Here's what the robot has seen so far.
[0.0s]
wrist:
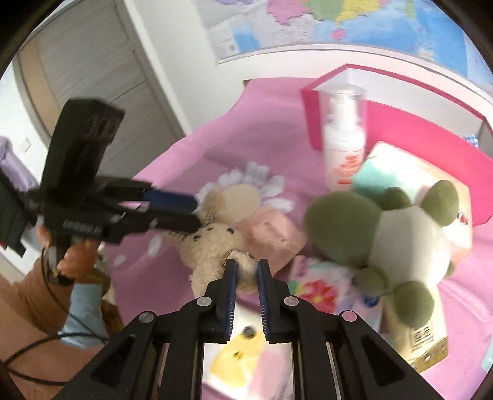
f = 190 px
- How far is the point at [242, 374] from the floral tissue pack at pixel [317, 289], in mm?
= 83
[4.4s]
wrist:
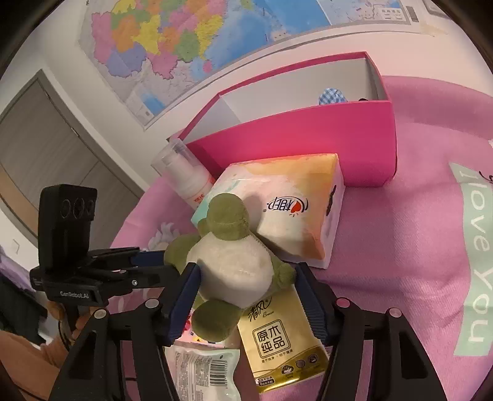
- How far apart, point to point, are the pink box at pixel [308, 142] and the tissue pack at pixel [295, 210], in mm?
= 67
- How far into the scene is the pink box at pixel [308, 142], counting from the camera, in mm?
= 147
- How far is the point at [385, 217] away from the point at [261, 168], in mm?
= 121
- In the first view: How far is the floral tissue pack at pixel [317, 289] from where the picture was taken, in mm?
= 117
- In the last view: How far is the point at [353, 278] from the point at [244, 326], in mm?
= 87
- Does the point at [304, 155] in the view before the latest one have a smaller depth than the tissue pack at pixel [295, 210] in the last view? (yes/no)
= no
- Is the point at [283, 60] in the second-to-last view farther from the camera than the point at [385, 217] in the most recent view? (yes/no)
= yes
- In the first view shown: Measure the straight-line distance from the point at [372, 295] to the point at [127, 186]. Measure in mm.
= 226
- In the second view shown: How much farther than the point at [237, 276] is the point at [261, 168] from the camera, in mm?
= 64
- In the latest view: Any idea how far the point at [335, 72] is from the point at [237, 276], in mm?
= 289
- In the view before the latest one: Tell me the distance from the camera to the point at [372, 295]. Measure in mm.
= 93
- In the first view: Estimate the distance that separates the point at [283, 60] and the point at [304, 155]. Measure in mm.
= 359
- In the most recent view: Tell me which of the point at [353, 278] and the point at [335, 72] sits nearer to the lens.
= point at [353, 278]
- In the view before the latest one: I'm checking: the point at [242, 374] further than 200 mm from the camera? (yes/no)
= no
